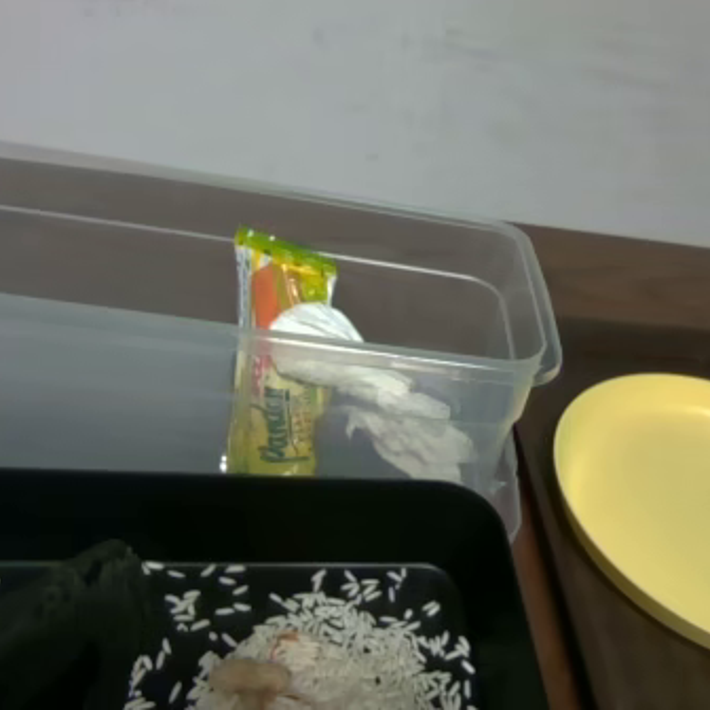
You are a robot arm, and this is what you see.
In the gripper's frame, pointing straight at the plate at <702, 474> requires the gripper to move down.
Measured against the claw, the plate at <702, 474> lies right.
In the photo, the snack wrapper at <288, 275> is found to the left of the gripper.
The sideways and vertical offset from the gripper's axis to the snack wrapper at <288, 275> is 3.2 inches to the left and 2.1 inches down.
